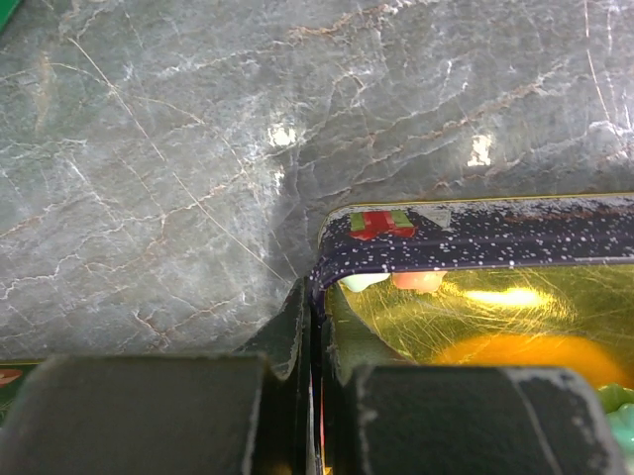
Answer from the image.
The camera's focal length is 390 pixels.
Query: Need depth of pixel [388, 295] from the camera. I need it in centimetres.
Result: Roughly 15.1 cm.
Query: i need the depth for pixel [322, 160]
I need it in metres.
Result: That's 0.139 m.
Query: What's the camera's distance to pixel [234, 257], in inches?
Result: About 6.1 in.
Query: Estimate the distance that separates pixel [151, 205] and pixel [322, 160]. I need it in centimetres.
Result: Close to 6.8 cm.
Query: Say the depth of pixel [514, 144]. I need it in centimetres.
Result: I'd say 13.4 cm.
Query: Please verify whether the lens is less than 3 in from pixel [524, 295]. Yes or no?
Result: no
